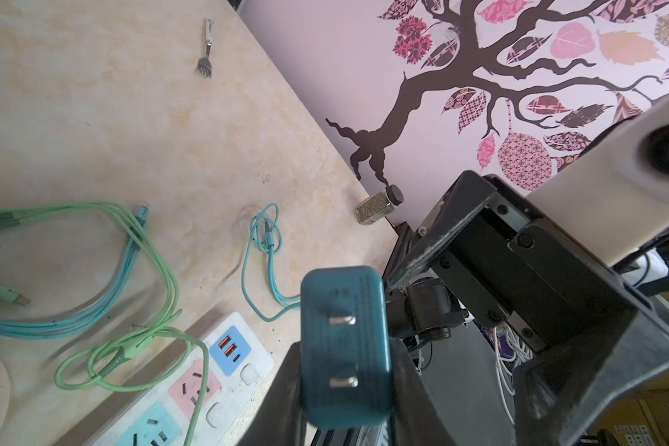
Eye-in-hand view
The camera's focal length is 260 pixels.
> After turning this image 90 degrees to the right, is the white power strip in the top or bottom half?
Top.
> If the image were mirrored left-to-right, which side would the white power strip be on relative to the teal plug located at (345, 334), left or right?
Right.
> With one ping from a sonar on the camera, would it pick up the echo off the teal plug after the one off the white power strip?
No.
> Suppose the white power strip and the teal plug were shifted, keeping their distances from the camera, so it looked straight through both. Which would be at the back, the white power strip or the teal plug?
The white power strip.
